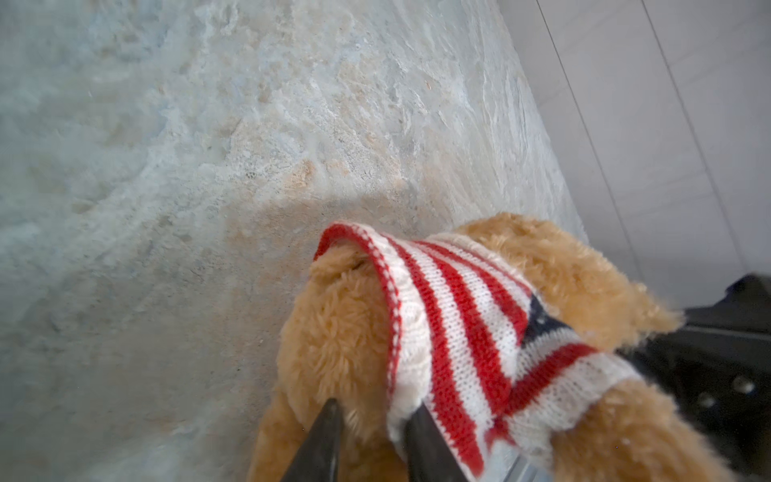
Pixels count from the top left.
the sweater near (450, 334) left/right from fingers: 2.6 cm right
